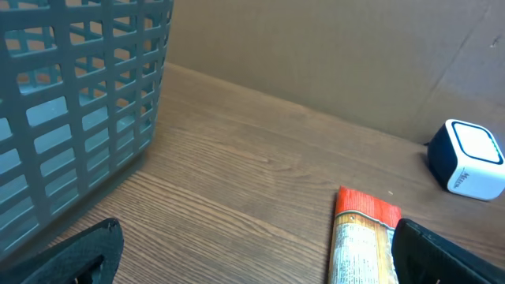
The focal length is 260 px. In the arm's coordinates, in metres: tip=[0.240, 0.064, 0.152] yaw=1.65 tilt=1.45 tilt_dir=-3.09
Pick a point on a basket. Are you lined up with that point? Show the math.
Basket: at (83, 46)
Going straight down, the gripper lands: below the image
Error right in the image ≈ -0.121 m
Error up in the image ≈ 0.119 m
Image right, in the arm's axes = (cos(yaw), sin(yaw)) = (cos(1.65), sin(1.65)) = (-0.079, 0.997)
Image up, in the arm's axes = (-sin(yaw), cos(yaw)) = (-0.997, -0.079)
Move = error right * image right + error up * image up = -0.121 * (-0.079, 0.997) + 0.119 * (-0.997, -0.079) = (-0.109, -0.130) m
Goal = tip + move = (0.240, 0.064) + (-0.109, -0.130) = (0.131, -0.066) m
Distance to move = sqrt((-0.109)^2 + (-0.130)^2) = 0.170 m
Lined up (within 0.02 m)? 0.170 >= 0.02, so no
